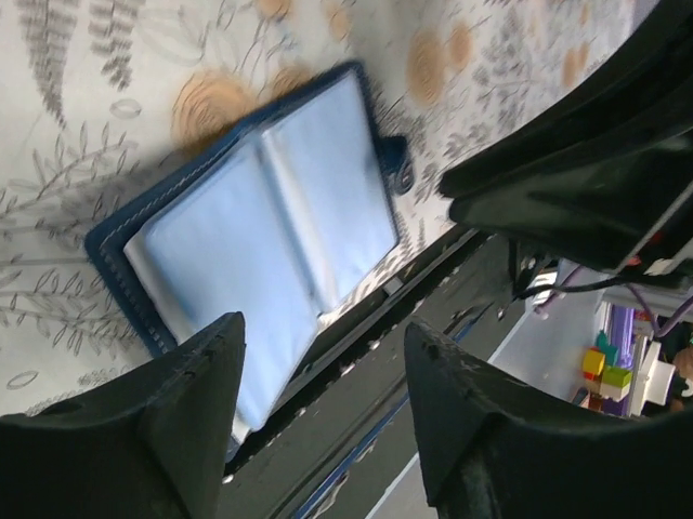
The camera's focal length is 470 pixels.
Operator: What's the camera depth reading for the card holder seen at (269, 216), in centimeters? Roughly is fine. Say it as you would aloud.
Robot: eighteen centimetres
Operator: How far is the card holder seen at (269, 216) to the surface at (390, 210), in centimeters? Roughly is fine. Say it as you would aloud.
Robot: nine centimetres
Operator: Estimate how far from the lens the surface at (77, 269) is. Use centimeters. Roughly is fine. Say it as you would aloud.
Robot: fourteen centimetres
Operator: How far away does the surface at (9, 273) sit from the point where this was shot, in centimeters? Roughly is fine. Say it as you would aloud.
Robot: thirteen centimetres
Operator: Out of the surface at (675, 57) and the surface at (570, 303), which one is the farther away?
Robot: the surface at (570, 303)
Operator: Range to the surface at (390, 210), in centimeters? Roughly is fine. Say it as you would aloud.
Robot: twenty-five centimetres
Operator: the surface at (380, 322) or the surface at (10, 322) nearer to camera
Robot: the surface at (10, 322)
